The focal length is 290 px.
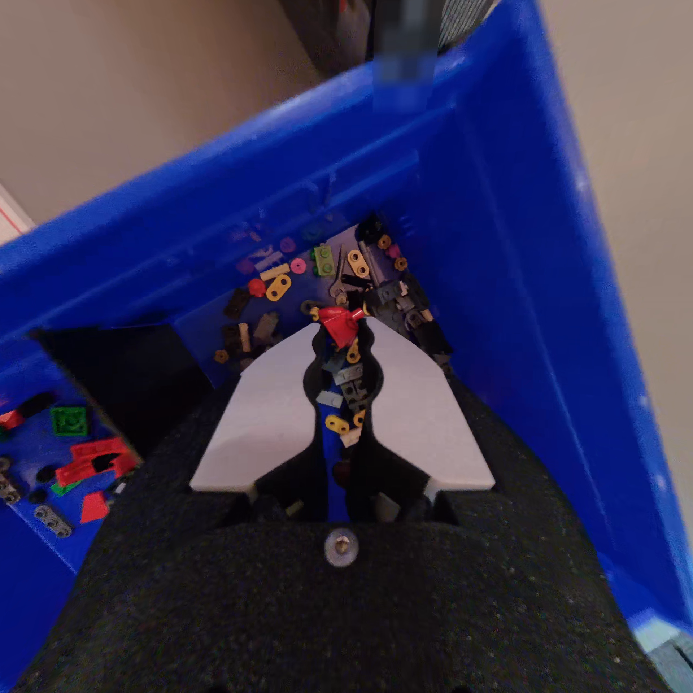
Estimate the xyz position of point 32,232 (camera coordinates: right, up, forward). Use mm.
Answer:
(-62, 22, 57)

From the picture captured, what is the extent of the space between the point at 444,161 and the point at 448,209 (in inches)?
0.67

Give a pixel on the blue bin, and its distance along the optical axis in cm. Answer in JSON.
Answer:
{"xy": [506, 300], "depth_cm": 10.9}

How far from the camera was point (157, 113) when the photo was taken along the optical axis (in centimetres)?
14.1

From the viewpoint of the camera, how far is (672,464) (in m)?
0.220

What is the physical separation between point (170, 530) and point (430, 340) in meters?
0.147

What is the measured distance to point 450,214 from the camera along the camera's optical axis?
0.112 m

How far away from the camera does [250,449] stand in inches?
2.79

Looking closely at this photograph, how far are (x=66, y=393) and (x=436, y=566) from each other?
0.660 ft

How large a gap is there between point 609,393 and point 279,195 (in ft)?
0.385

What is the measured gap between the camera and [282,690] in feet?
0.120

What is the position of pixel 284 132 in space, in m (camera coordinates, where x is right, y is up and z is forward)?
(-0.013, 0.045, 0.060)

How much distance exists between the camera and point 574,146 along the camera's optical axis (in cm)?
6.7

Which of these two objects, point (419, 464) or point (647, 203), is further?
point (647, 203)

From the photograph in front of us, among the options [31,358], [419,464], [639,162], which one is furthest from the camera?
[639,162]

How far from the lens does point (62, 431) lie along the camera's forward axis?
0.521ft

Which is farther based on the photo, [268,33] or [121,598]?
[268,33]

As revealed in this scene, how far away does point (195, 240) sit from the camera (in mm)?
84

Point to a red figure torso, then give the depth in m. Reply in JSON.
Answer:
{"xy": [339, 324], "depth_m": 0.136}
